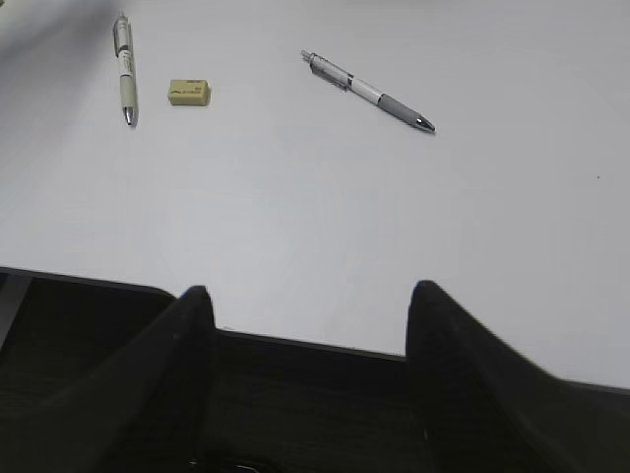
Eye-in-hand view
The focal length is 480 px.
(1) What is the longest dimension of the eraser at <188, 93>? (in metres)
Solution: 0.036 m
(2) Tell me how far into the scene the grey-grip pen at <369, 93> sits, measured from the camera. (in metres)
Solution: 0.419 m
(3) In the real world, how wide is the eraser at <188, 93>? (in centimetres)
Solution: 2.3 cm
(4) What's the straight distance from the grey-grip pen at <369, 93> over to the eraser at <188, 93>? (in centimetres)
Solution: 15.9 cm
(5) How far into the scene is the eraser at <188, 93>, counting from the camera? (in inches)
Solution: 16.9 in
